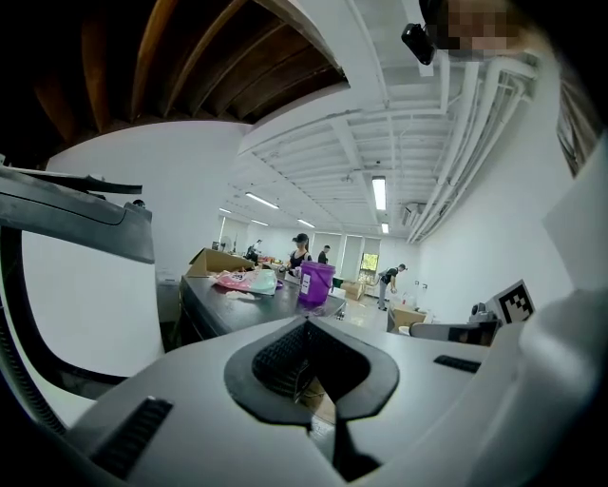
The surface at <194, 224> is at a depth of 124.9 cm.
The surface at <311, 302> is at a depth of 58.3 cm.
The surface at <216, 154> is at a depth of 126.7 cm.
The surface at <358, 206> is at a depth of 371.6 cm.
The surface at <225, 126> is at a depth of 122.8 cm.
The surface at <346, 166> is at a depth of 222.7 cm.
